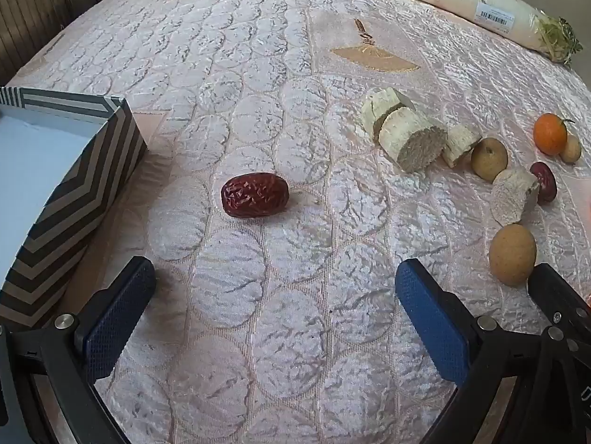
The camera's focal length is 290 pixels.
the box distance from viewpoint: 14 cm
wrinkled date (x, y): (254, 195)
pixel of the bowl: Not in this picture
